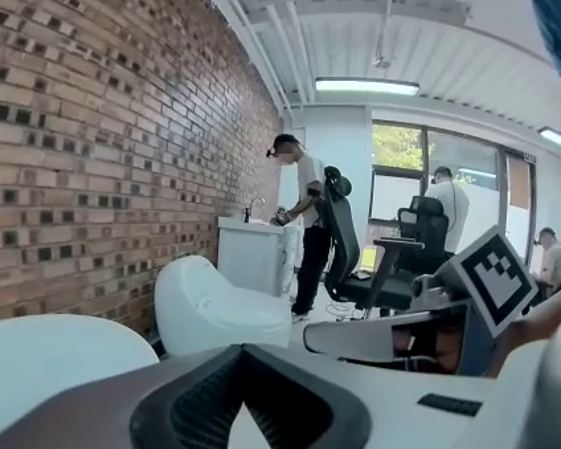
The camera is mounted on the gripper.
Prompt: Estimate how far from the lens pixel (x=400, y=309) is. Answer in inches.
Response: 38.6 in

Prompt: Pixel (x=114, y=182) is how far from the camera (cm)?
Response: 62.4 cm

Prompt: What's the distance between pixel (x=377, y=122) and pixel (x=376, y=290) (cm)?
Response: 321.4 cm

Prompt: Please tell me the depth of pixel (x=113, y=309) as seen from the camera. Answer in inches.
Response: 24.6 in

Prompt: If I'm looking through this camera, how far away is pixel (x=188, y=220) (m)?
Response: 1.132 m

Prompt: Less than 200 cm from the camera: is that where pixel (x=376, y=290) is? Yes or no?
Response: yes

